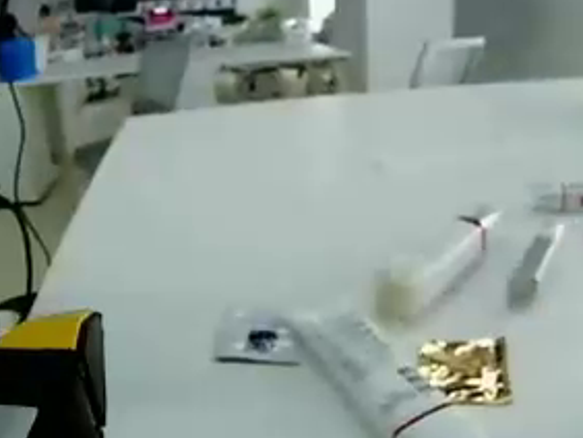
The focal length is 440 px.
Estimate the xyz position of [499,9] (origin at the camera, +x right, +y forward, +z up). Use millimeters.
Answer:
(1588, 2793, 1555)

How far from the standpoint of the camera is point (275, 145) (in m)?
0.78

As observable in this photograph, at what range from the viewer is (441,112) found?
94.2cm

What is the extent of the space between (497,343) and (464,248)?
0.10 metres

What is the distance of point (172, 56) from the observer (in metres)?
1.94

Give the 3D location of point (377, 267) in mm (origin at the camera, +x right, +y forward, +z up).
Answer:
(80, 409, -47)

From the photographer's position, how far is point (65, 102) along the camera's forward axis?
2.67m

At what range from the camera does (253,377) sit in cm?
29.5

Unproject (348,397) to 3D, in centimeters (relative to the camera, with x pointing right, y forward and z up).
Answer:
(3.3, 25.9, -11.4)

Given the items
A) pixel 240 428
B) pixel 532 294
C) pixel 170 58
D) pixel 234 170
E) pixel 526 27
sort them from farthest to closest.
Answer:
pixel 526 27 → pixel 170 58 → pixel 234 170 → pixel 532 294 → pixel 240 428

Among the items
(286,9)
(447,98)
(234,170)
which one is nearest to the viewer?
(234,170)

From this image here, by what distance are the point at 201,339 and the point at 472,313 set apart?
0.21 metres

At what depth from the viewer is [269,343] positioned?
32.3cm

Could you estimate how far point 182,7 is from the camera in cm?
449.3

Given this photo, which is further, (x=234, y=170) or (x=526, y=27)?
(x=526, y=27)

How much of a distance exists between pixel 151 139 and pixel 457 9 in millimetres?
3305

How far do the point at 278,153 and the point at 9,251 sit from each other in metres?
1.97

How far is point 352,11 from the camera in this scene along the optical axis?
270.8 cm

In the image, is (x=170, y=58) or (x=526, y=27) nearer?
(x=170, y=58)

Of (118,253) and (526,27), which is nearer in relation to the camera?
(118,253)

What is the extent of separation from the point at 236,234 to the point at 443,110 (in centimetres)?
68.2

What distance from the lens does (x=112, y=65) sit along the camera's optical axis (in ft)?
8.22

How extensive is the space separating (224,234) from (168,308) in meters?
0.14
